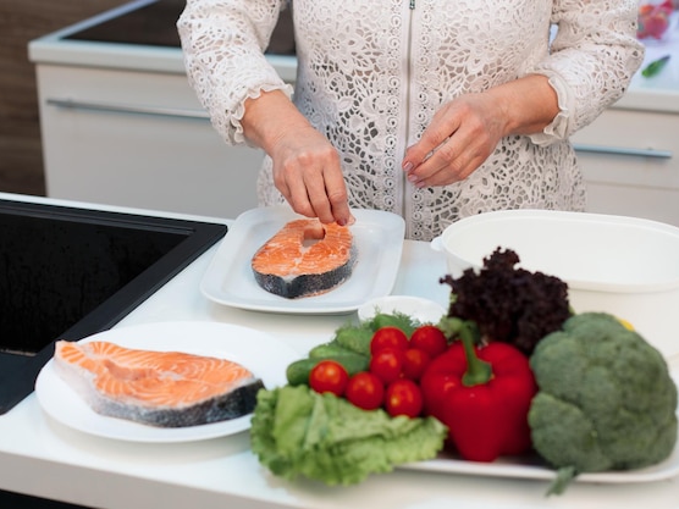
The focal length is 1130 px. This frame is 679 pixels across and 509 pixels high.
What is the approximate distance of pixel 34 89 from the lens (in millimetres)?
3515

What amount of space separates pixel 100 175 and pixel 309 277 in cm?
143

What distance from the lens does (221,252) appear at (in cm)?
143

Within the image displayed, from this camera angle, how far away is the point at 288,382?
3.33ft

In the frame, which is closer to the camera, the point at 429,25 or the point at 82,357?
the point at 82,357

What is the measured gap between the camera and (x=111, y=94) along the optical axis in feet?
8.28

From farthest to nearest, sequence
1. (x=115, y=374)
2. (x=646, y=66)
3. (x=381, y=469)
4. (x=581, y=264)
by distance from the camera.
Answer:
(x=646, y=66)
(x=581, y=264)
(x=115, y=374)
(x=381, y=469)

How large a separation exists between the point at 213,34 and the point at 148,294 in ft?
1.32

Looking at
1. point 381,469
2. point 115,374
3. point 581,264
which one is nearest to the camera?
point 381,469

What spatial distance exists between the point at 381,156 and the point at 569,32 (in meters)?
0.32

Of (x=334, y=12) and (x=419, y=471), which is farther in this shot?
(x=334, y=12)

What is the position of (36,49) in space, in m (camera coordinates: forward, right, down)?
(2.51, -0.67, -0.45)

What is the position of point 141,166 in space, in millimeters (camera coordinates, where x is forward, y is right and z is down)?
(2611, -458, -203)

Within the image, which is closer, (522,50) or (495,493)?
(495,493)

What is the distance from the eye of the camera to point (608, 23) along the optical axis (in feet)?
5.20

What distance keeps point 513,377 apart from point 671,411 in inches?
5.3

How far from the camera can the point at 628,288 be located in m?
1.10

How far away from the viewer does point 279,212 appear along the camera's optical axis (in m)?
1.56

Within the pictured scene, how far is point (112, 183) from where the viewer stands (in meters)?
2.65

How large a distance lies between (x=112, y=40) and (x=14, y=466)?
164 centimetres

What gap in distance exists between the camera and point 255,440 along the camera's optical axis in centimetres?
96

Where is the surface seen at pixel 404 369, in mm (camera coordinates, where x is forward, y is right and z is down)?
(995, 57, 101)

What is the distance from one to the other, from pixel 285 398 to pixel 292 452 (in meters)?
0.05
